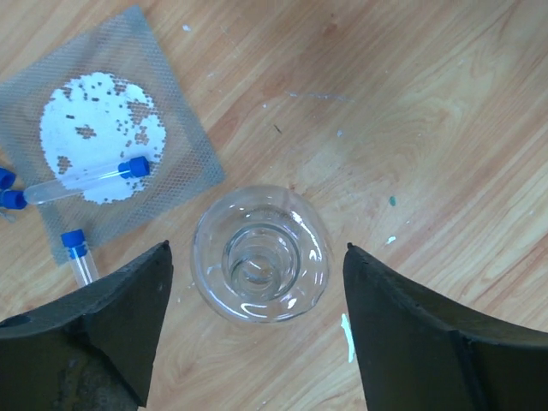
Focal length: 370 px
If the gripper is at the image centre, which way, left or right, must it move in the image to reach the tiny blue-capped tube at x=72, y=239?
left
To push the tiny blue-capped tube at x=72, y=239 off the nearer of the photo's left and right edges, which side of it do I poke, left or right?
right
If fog creeps into the image from the bottom edge, which of the tiny blue-capped tube at x=72, y=239 or the blue cap at x=135, y=167 is swallowed first?
the tiny blue-capped tube
